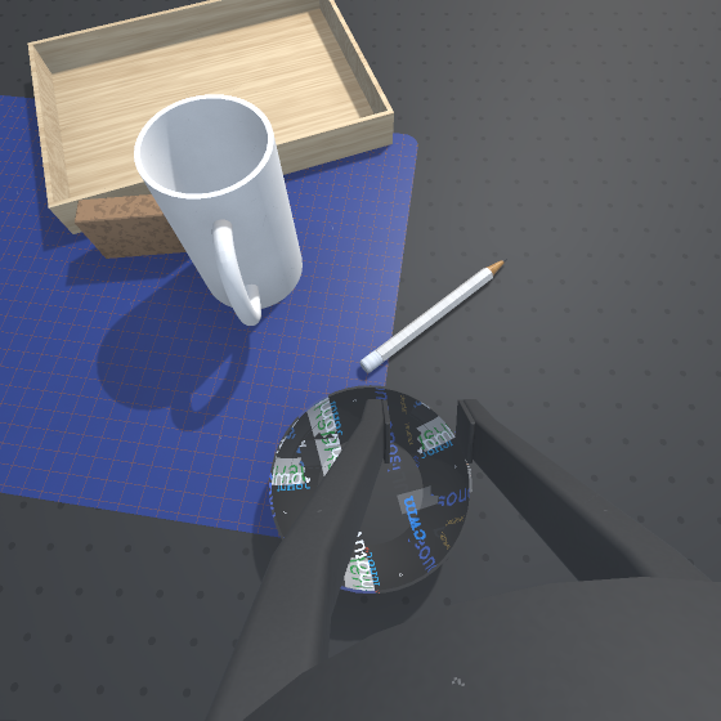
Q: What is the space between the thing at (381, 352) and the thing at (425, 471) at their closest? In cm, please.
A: 2.7 cm.
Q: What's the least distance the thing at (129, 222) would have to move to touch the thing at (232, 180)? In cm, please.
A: 0.8 cm.
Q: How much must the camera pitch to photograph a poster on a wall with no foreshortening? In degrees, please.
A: 68 deg.
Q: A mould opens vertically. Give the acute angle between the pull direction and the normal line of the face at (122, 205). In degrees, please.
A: 0 deg.
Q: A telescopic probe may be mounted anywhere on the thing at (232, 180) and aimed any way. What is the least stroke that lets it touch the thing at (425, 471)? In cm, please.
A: 5.8 cm.
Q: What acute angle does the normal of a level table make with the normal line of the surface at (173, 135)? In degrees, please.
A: 90 deg.
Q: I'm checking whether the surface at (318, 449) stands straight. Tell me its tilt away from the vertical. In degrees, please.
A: 43 deg.
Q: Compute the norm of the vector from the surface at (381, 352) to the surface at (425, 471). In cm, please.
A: 7.9 cm.
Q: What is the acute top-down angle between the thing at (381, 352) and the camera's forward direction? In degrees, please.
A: 53 deg.
